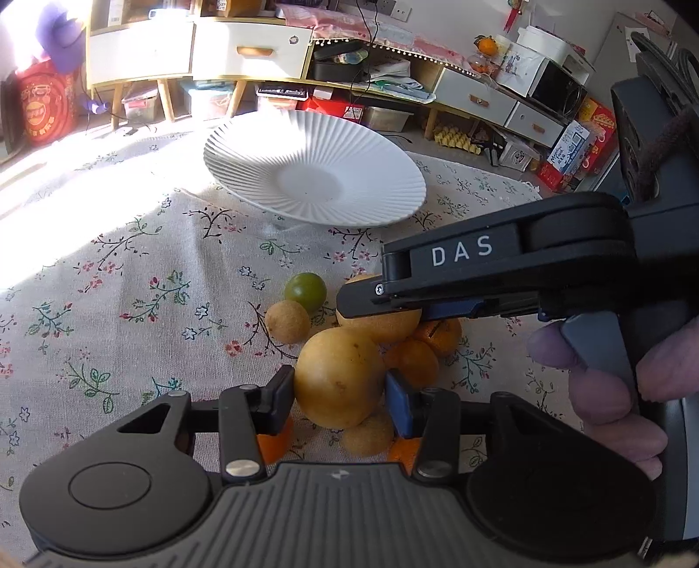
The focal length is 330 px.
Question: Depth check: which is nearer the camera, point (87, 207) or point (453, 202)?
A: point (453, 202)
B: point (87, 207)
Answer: B

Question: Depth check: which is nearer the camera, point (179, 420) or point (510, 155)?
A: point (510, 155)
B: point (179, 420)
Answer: B

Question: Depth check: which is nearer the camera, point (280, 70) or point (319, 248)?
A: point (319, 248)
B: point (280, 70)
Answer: A

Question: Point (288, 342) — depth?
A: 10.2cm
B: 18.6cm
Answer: B

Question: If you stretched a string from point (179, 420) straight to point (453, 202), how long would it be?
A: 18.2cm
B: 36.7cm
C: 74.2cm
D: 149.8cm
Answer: B

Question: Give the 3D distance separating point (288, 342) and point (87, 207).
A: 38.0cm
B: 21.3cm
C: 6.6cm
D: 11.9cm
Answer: B

